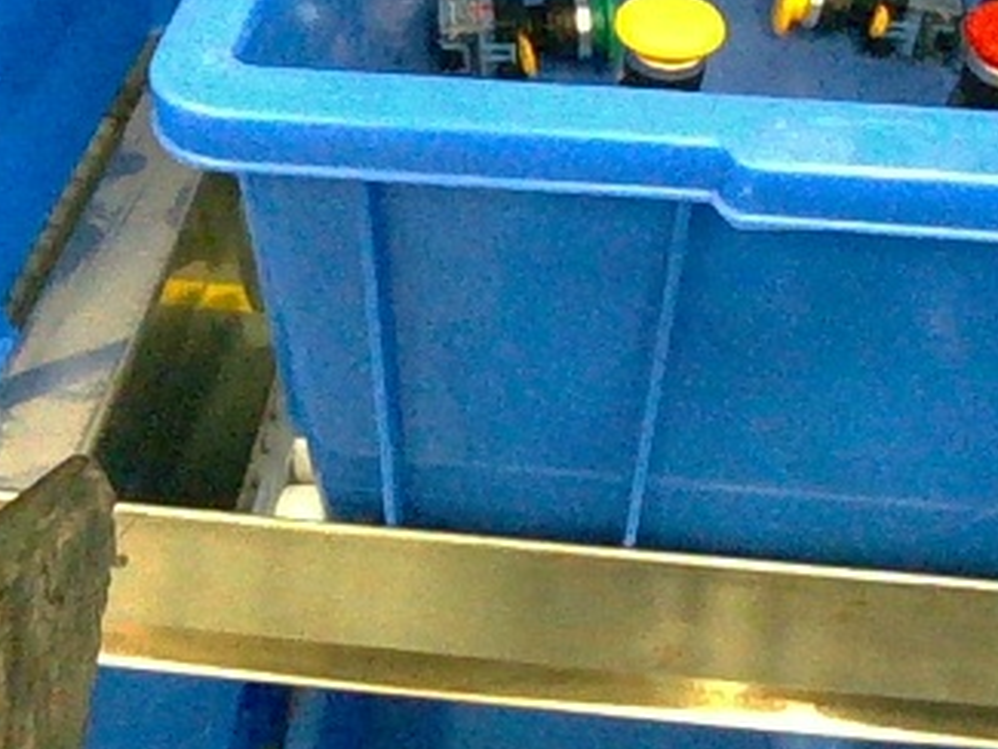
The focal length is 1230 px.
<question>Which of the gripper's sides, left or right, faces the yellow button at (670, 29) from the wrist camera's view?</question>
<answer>right</answer>
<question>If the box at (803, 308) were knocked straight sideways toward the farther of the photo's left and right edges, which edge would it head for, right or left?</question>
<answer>left</answer>
